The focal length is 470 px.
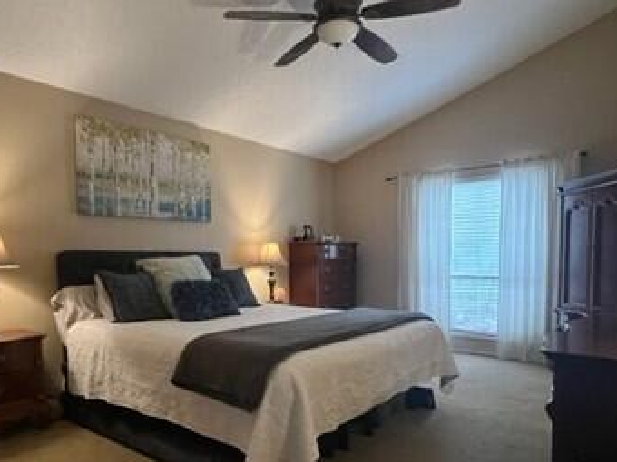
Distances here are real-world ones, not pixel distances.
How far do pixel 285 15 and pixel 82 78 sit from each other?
1.74 m

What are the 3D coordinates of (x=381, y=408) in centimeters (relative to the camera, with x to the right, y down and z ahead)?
(49, 123, 316)

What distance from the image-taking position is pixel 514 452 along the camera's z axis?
8.77 feet

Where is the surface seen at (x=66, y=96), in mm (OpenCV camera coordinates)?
(-1855, -1000, 3595)

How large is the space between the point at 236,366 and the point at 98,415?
1.38 metres

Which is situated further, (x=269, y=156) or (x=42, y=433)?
(x=269, y=156)

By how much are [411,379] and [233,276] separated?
185cm

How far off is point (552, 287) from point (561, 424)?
148 inches

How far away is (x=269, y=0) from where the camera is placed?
131 inches

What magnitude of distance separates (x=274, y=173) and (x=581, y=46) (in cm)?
316

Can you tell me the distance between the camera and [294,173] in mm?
5883

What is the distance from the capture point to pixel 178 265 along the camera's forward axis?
372cm

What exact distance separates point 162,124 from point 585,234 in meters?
3.58

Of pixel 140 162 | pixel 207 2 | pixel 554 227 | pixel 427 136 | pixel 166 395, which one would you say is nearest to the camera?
pixel 166 395

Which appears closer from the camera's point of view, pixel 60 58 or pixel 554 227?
pixel 60 58

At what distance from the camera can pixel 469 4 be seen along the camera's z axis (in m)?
3.91

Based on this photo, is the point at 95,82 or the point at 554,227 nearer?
the point at 95,82

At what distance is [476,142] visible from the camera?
17.8 ft

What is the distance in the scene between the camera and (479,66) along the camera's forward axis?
5.04m

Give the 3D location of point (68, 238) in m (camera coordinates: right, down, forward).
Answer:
(-1.87, 0.07, 3.53)

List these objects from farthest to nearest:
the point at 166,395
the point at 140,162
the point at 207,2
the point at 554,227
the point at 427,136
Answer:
the point at 427,136
the point at 554,227
the point at 140,162
the point at 207,2
the point at 166,395

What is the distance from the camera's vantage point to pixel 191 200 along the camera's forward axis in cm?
449

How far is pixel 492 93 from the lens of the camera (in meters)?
5.36
